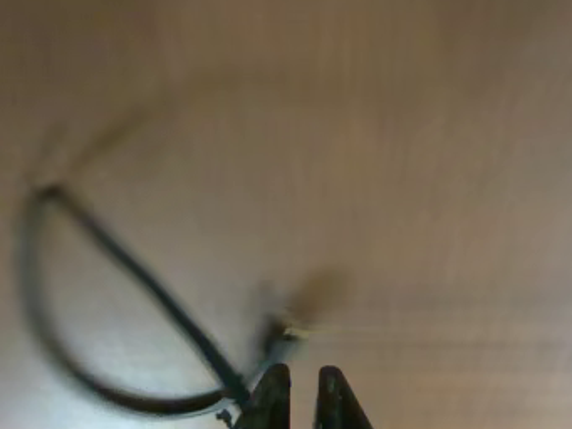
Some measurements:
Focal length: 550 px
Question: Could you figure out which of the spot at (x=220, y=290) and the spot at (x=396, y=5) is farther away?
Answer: The spot at (x=220, y=290).

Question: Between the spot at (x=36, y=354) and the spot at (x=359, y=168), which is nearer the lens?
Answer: The spot at (x=359, y=168).

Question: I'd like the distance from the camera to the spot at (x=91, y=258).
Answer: 26.5 centimetres.

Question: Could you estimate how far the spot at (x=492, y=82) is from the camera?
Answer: 19.5 centimetres.

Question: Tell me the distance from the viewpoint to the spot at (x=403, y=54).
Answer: 20.3 centimetres.

